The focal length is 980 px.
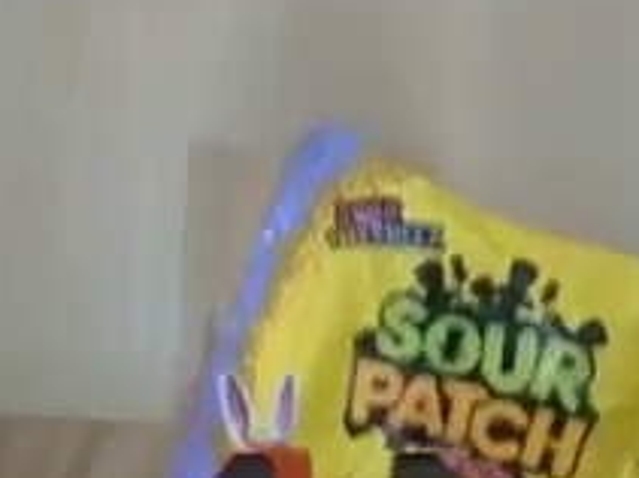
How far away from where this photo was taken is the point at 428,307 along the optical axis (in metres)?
0.162

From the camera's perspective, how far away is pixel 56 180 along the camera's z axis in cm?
16.4

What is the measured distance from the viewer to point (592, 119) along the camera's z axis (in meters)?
0.184

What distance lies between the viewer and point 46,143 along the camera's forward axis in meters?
0.166

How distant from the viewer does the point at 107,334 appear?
16.0 cm

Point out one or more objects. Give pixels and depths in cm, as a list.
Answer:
- yellow Sour Patch packet [480, 391]: 16.0 cm

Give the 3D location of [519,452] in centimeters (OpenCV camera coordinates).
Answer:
(3.2, 3.5, 15.9)

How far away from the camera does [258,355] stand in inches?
6.33

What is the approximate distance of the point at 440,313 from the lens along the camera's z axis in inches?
6.39

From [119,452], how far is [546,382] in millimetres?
70

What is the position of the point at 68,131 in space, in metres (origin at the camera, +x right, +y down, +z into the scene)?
(-0.043, -0.018, 0.167)

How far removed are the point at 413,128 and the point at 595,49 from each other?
38 mm

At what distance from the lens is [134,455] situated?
0.156 meters

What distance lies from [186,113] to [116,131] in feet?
0.041
